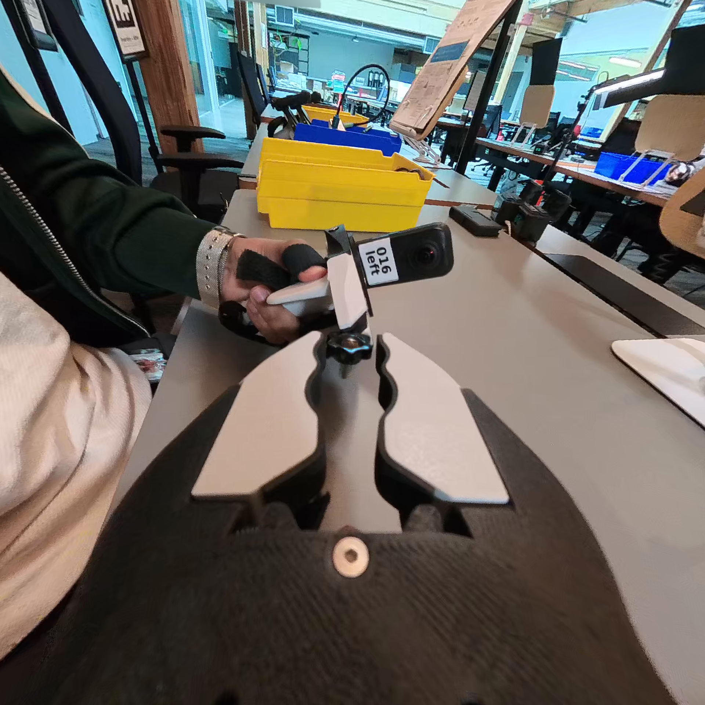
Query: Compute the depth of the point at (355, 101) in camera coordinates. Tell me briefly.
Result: The depth of the point at (355, 101) is 459cm.
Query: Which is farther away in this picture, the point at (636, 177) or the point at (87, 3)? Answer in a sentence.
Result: Of the point at (636, 177) and the point at (87, 3), the one with the larger depth is the point at (87, 3).
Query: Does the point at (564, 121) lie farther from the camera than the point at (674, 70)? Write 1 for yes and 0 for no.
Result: 1
